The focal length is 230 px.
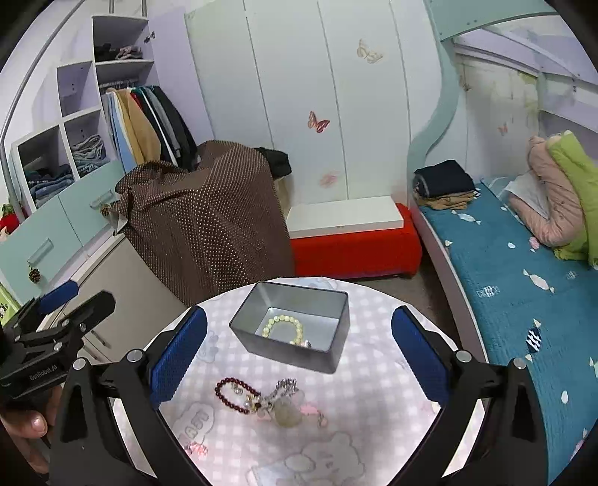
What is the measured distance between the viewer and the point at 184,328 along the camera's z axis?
3.40 inches

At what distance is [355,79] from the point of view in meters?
0.964

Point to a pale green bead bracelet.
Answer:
(283, 329)

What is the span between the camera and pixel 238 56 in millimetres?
936

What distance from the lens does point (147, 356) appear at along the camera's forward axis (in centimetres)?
6.4

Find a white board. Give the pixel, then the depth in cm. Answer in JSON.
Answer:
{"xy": [346, 215], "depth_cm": 121.9}

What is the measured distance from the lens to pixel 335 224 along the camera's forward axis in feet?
3.835

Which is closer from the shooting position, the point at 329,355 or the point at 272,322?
the point at 329,355

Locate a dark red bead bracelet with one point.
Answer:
(233,394)

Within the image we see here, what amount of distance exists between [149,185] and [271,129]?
2.441ft

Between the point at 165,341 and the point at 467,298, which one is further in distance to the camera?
the point at 467,298

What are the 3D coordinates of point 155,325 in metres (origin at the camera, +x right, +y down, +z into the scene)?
(-0.643, 0.370, 0.845)

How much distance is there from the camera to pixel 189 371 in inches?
11.85

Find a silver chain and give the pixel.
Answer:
(286, 385)

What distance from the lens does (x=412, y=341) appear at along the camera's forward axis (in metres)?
0.084

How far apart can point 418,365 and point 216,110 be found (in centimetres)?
144.9

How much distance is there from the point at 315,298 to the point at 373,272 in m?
0.991

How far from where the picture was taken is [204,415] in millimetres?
236

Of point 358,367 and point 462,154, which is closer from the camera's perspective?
point 358,367

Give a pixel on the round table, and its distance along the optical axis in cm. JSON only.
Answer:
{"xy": [373, 393], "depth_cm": 23.2}

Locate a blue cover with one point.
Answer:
[523,280]

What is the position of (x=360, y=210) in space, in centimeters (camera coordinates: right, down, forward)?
(34.1, -18.1, 123.7)

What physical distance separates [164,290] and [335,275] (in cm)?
90.3
